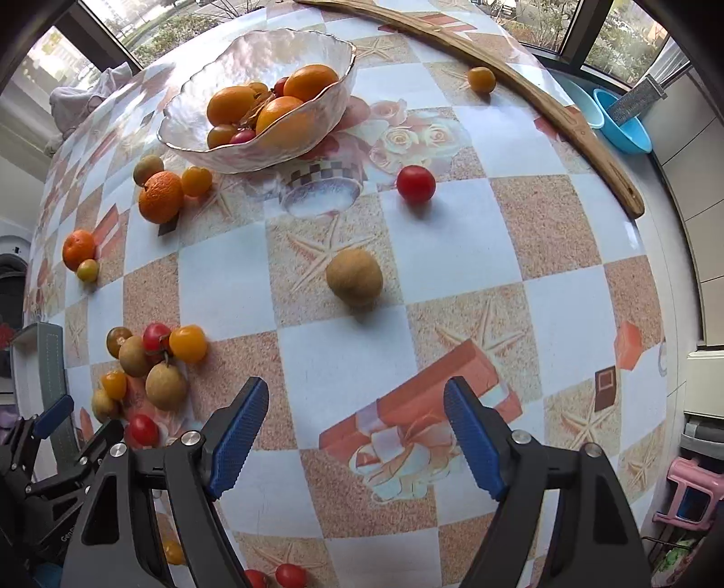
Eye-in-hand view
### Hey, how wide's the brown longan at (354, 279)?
1.1 inches

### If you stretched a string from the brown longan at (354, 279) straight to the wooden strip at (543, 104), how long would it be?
7.6 inches

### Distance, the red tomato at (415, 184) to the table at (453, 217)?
1.1 inches

